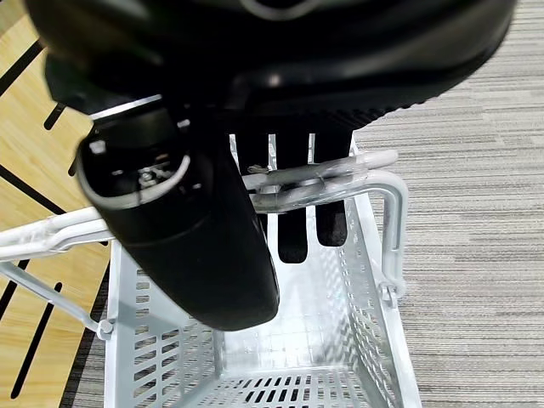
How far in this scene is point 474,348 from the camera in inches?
21.16

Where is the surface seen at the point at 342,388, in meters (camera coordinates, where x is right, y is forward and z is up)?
(0.082, 0.295, -0.201)

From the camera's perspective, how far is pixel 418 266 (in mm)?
647

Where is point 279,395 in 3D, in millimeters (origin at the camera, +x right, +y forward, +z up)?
(10, 310, -221)

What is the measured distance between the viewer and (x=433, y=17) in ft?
0.151

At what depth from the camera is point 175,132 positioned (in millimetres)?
56

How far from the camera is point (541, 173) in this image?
2.372ft

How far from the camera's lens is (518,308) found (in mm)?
563

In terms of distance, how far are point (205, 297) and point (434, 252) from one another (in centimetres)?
73.6

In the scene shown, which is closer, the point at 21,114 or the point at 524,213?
the point at 21,114

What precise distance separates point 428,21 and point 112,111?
2.50 inches

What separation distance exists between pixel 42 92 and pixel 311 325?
2.148 ft

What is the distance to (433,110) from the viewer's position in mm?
930

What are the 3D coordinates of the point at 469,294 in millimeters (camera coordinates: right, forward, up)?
(460, 594, -190)

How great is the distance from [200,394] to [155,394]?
0.081 meters

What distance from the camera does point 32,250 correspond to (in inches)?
4.73

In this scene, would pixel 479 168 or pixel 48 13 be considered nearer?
pixel 48 13

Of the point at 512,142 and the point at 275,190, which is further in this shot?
the point at 512,142

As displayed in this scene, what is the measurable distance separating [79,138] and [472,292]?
3.158 ft

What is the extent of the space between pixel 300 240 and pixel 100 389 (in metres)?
0.744

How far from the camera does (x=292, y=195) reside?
90 millimetres

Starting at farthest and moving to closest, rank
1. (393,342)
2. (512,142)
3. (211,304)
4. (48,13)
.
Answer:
(512,142)
(393,342)
(211,304)
(48,13)

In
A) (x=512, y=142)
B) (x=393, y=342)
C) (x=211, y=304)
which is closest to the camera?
(x=211, y=304)
